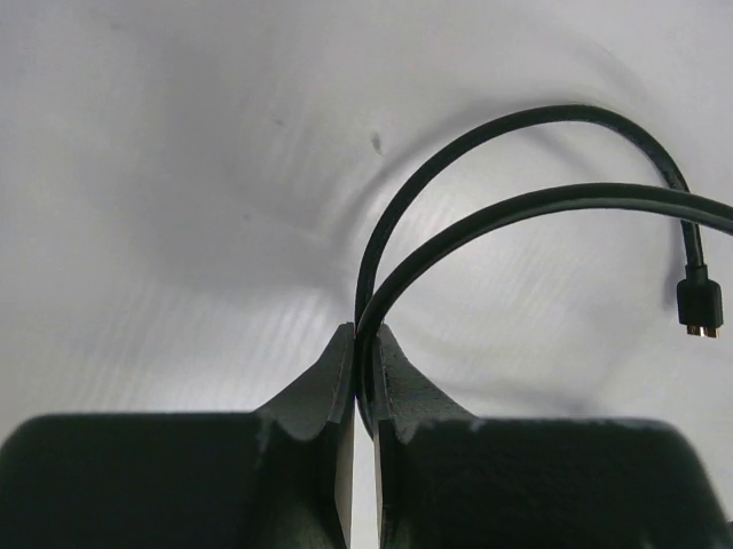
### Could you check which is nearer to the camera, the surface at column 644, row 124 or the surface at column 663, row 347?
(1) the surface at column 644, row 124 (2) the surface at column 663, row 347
1

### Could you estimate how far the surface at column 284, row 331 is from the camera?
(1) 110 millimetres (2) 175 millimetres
2

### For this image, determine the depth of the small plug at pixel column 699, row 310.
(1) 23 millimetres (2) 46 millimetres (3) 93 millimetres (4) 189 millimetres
4

